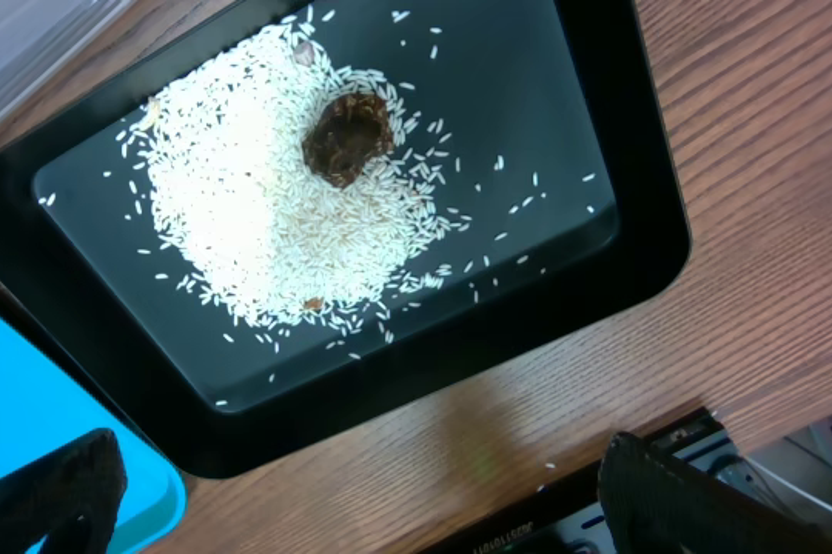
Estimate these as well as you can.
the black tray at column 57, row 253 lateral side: Left
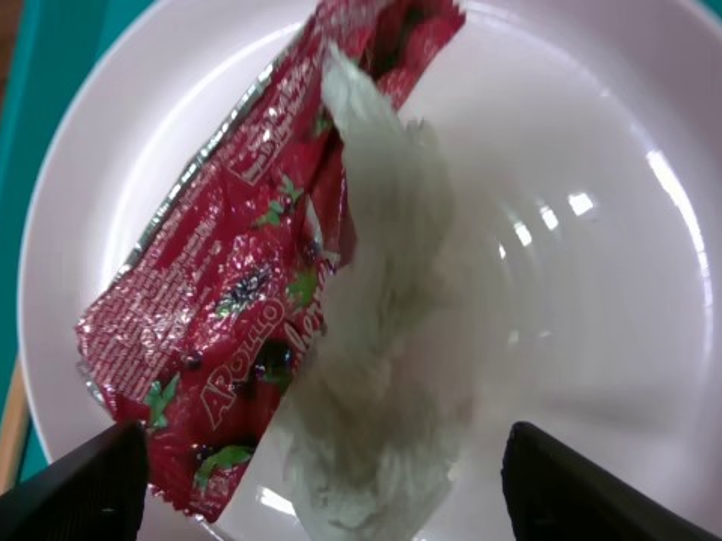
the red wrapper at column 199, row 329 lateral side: Left
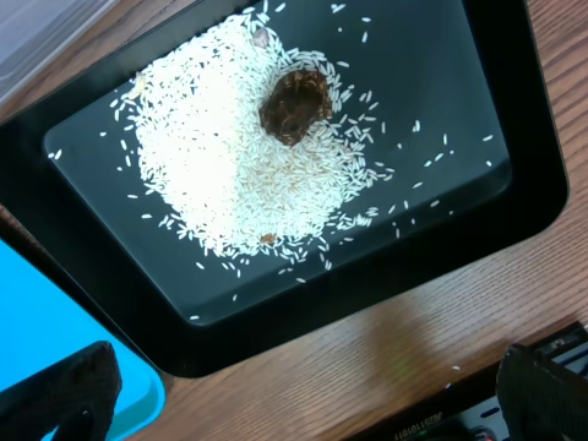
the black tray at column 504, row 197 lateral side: Right
